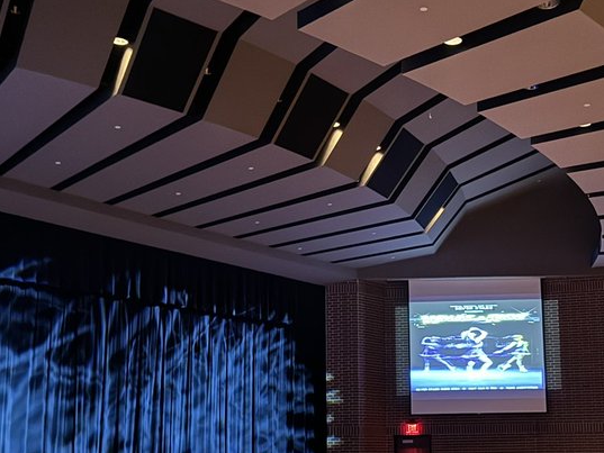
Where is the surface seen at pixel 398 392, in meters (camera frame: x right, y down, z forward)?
(1.91, 3.30, 17.98)

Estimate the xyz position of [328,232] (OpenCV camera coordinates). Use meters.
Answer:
(0.47, 0.10, 15.50)

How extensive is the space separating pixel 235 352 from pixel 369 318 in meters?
2.77

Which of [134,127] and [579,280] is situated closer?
[134,127]

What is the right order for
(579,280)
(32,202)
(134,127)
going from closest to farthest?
(134,127), (32,202), (579,280)

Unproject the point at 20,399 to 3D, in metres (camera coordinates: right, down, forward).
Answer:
(-4.17, 2.60, 14.11)

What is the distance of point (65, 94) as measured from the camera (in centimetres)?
971

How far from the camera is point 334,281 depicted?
18.8 m

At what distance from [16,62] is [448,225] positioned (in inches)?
407

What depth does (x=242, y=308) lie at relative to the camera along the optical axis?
17694 millimetres

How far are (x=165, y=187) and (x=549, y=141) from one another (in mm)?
5227

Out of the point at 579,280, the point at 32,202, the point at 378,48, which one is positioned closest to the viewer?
the point at 378,48

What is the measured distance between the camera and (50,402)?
14.5 metres

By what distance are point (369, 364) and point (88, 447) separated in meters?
5.70

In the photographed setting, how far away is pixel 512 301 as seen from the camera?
17610mm

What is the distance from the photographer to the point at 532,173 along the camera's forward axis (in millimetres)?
17072

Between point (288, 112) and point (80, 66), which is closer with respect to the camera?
point (80, 66)

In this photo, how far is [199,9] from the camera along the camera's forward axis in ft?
30.9

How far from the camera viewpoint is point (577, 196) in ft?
57.8

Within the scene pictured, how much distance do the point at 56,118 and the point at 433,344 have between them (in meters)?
9.59

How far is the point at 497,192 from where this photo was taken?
706 inches

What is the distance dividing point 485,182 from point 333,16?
939 centimetres

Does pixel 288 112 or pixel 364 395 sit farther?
pixel 364 395
